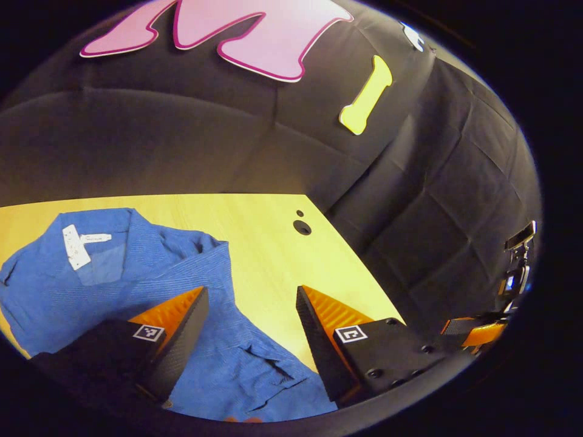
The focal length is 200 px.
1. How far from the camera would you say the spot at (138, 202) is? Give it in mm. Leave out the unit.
283
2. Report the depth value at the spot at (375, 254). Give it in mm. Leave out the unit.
739
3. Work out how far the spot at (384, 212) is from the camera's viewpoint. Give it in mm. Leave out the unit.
690
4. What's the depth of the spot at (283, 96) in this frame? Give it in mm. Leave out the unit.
280
